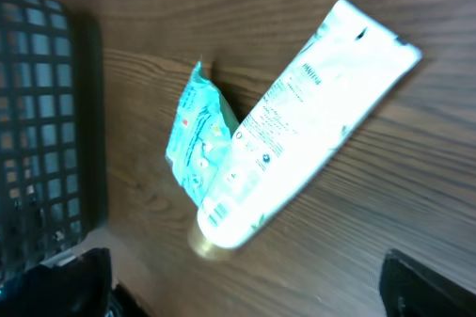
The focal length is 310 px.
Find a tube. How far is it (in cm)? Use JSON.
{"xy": [355, 57], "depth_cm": 15.8}
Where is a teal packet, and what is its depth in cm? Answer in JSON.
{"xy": [206, 123], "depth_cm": 24.4}
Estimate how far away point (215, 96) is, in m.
0.23
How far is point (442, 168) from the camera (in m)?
0.17
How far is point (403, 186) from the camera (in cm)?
18.5
